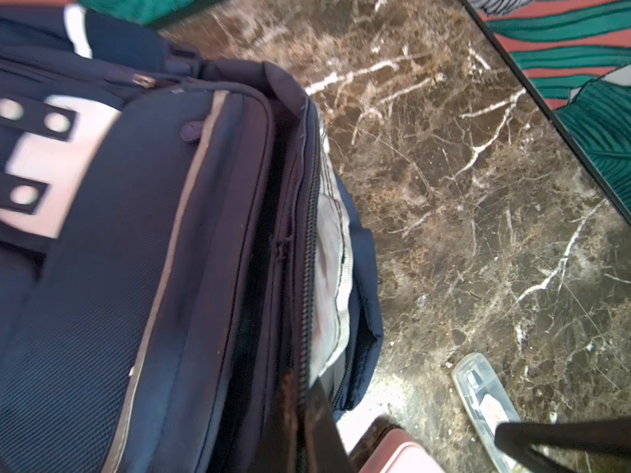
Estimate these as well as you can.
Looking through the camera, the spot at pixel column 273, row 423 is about 69 mm away.
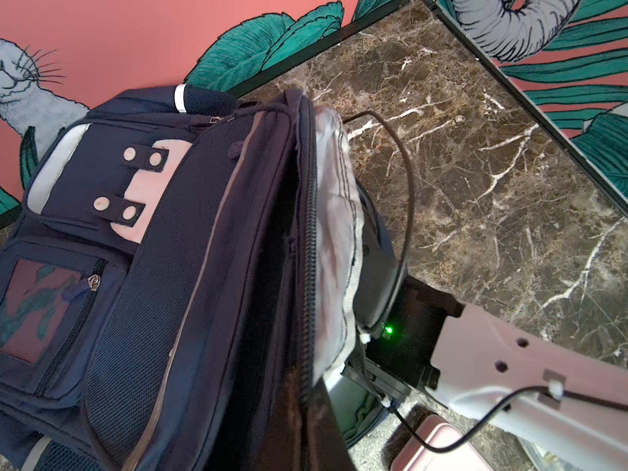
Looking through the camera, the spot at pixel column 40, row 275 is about 241 mm away.
